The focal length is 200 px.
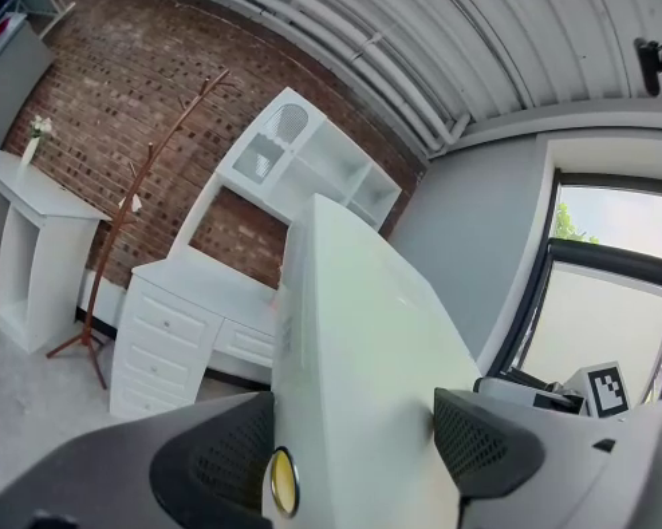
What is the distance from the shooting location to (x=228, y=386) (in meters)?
1.29

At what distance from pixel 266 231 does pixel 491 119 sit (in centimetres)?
202.7

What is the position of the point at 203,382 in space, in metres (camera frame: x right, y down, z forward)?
(-0.920, 0.791, 1.172)

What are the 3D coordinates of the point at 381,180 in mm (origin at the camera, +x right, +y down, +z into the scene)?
(349, -615, 1395)

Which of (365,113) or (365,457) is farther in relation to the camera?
(365,113)

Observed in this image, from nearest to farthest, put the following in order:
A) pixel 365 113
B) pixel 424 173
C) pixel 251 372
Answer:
pixel 251 372, pixel 365 113, pixel 424 173

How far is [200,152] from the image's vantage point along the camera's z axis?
3.851ft

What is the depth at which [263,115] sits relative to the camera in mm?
1002

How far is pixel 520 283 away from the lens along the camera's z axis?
792mm

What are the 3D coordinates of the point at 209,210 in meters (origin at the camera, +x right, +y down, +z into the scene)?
(-0.794, -0.362, 1.250)

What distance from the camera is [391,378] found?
0.09m

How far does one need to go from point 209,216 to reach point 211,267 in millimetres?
334

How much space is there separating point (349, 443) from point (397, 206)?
1.92 metres

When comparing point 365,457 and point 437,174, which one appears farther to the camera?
point 437,174

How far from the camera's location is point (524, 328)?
756 mm

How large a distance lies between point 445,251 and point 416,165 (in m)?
1.09

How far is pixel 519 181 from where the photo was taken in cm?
95.8

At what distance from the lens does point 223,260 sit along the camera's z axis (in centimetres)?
131.9

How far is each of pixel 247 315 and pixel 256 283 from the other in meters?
0.49

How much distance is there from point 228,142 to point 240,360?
4.972 ft

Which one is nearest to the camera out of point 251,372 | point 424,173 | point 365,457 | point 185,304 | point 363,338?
point 365,457

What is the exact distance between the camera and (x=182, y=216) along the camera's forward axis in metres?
1.20

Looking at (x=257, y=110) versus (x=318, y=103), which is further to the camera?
(x=318, y=103)
